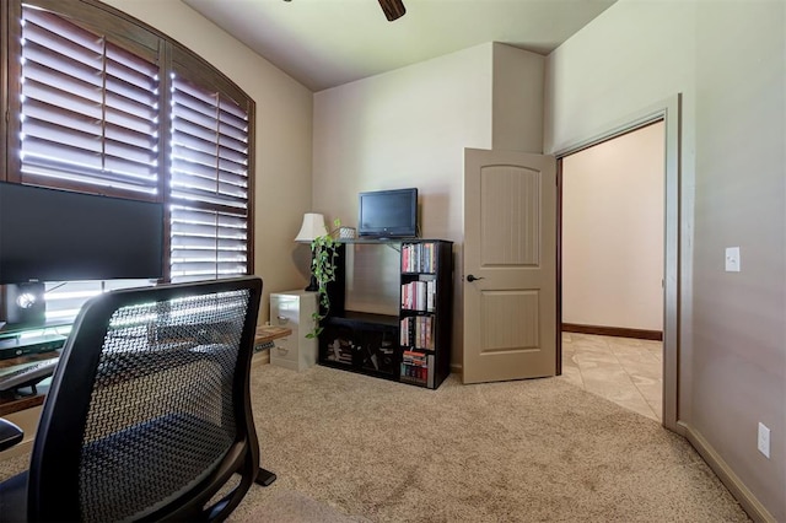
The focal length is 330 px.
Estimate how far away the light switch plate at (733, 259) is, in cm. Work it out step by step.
Endpoints: (732, 246), (732, 272)
Actual size ≈ 11.9 cm
Apparent size = 272 - 246 = 26 px
Distance from the camera = focal length × actual size / apparent size = 330 × 11.9 / 26 = 151.0 cm
